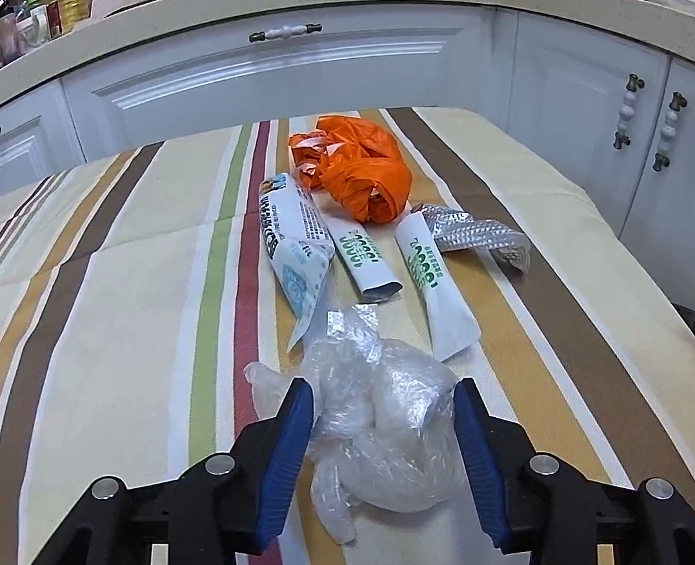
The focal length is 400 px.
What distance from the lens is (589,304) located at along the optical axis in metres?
0.177

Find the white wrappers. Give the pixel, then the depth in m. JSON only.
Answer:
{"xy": [364, 262], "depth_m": 0.197}

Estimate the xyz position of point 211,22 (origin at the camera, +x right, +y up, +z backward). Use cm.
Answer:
(-22.4, 41.0, -50.8)

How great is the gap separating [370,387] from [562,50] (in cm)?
66.8

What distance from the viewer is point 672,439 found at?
0.115 metres

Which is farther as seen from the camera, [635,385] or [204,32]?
[204,32]

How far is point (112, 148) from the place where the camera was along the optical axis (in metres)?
0.586

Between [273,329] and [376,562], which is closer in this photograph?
[376,562]

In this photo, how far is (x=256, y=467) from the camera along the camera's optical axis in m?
0.078

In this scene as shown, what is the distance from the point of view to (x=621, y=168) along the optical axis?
1.586ft

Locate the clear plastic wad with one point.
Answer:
[377,430]

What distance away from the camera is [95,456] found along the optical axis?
0.442 ft

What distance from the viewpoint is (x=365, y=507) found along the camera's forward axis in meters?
0.119

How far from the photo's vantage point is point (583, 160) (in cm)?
55.8

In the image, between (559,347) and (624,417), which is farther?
(559,347)

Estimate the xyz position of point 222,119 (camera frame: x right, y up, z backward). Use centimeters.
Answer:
(-21.8, 27.7, -62.1)

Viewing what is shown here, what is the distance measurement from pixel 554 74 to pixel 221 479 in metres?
0.727

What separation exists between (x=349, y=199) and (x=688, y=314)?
0.469m

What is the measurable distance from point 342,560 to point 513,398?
9.0 centimetres
